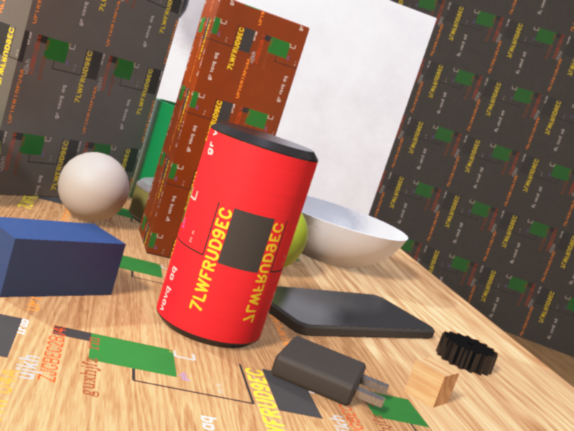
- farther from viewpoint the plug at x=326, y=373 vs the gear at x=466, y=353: gear
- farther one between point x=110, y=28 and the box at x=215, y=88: point x=110, y=28
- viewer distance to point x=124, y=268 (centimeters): 48.6
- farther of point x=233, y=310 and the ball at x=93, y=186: ball at x=93, y=186
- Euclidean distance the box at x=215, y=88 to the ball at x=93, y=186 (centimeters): 12.5
